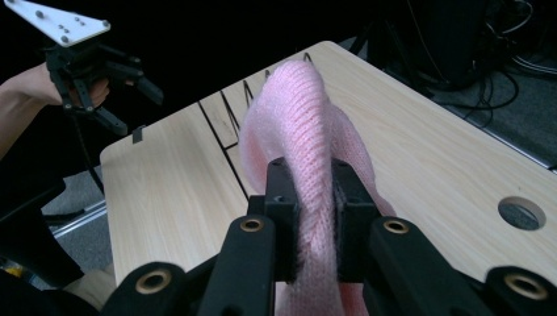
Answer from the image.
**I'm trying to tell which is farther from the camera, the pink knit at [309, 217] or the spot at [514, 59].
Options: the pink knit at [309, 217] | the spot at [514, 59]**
the spot at [514, 59]

